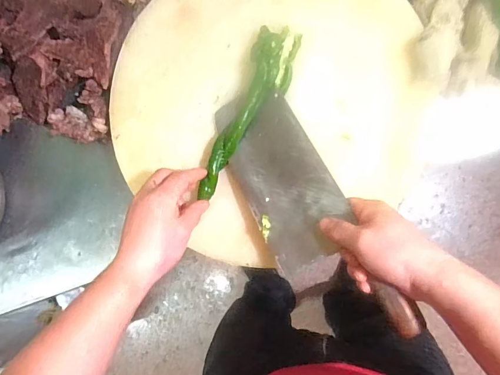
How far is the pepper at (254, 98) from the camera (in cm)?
48.4
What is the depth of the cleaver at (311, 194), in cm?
44.6
